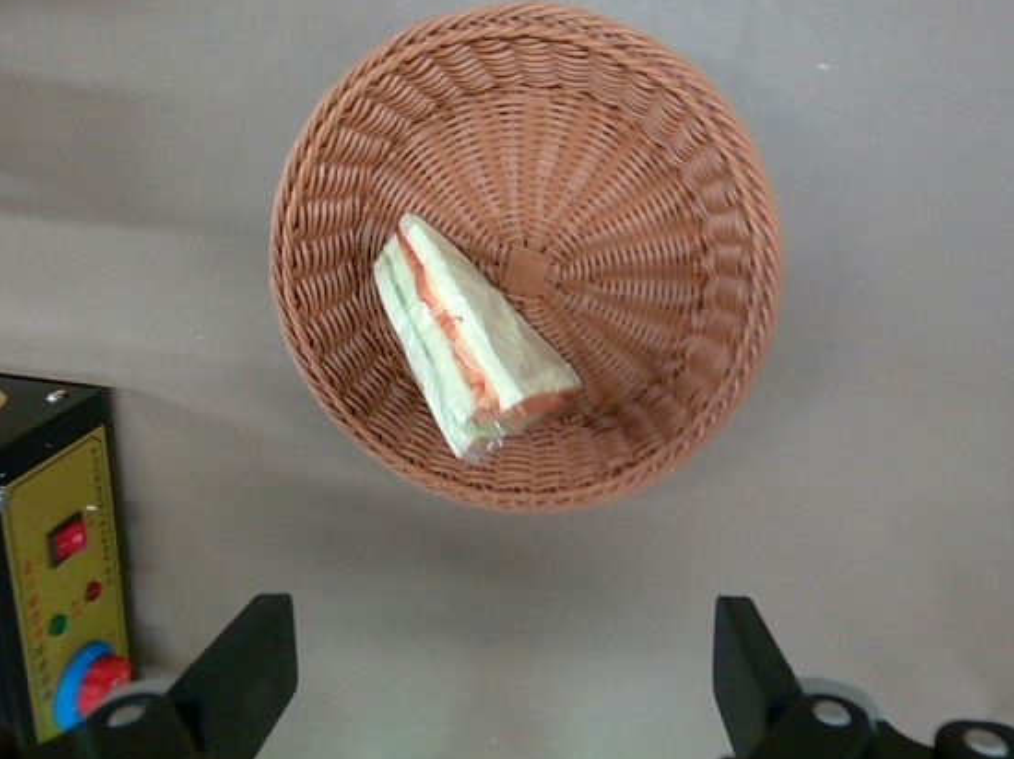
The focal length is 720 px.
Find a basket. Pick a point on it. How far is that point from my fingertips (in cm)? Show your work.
Where the fingertips would meet: at (510, 607), depth ≈ 16.3 cm
Basket: at (561, 146), depth ≈ 42.4 cm
Ahead = object depth − fingertip depth = 42.4 − 16.3 = 26.1 cm
Right of the fingertips ≈ 1.1 cm
Down from the fingertips ≈ -19.0 cm
Straight-line distance = √(ahead² + right² + down²) = √(26.1² + 1.1² + (-19.0)²) = 32.3 cm
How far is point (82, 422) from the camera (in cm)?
46.9
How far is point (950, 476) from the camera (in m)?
0.501
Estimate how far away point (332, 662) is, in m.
0.572
